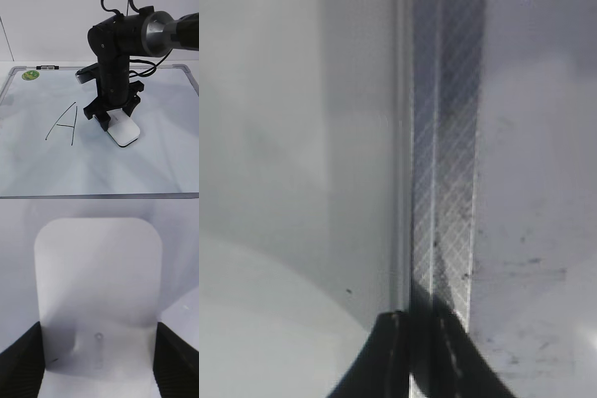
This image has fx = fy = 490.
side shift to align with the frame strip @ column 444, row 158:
right 0.005 m
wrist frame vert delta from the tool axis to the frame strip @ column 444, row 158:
up 0.050 m
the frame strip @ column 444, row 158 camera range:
0.111 m
